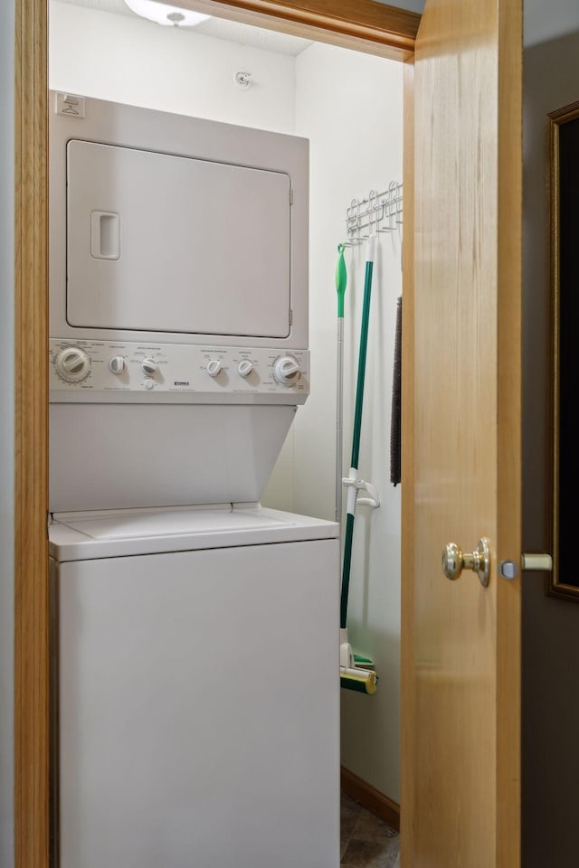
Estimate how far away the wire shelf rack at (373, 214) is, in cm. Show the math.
Endpoints: (401, 183), (346, 246)
Real size ≈ 28.5 cm
Size in the image = √((401 − 346)² + (246 − 183)²) = 84 px
Focal length ≈ 780 px
Depth = focal length × real size / size in the image = 780 × 28.5 / 84 = 264.6 cm
